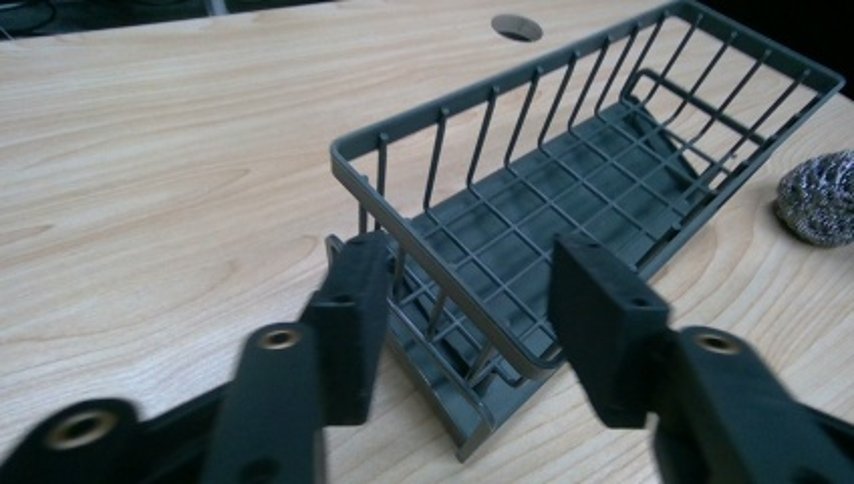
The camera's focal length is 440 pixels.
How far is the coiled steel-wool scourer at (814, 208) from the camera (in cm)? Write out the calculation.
Physical size ≈ 5.3 cm
Endpoints: (814, 158), (814, 243)
Size in the image = 243 - 158 = 85 px
Distance from the camera = focal length × physical size / size in the image = 440 × 5.3 / 85 = 27.4 cm
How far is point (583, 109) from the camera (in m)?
0.336
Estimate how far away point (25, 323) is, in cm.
19.0
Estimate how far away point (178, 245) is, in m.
0.222
